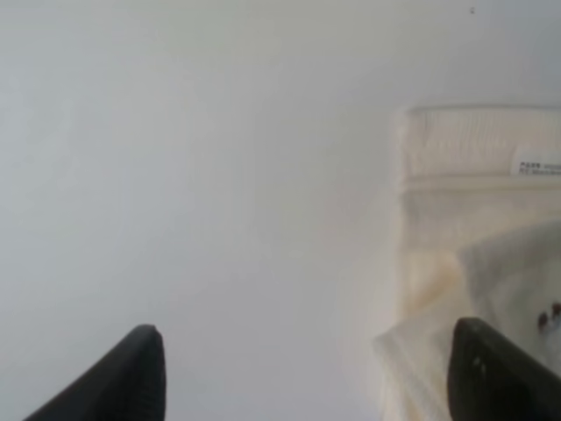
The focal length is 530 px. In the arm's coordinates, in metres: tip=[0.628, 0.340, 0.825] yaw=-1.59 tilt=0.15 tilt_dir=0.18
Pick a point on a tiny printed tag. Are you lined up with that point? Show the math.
Tiny printed tag: at (536, 164)
Going straight down, the gripper lands at: (299, 239)
Gap right in the picture ≈ 0.082 m
Gap up in the picture ≈ 0.030 m
Picture right, in the arm's axes = (cos(yaw), sin(yaw)) = (cos(-1.59), sin(-1.59)) = (-0.019, -1.000)
Picture up, in the arm's axes = (-sin(yaw), cos(yaw)) = (1.000, -0.019)
Move = gap right × picture right + gap up × picture up = 0.082 × (-0.019, -1.000) + 0.030 × (1.000, -0.019) = (0.028, -0.083) m
Goal = tip + move = (0.628, 0.340) + (0.028, -0.083) = (0.656, 0.257) m
Length of the move = √(0.028² + (-0.083)²) = 0.088 m
Lined up (within 0.02 m)? 0.088 ≥ 0.02, so no
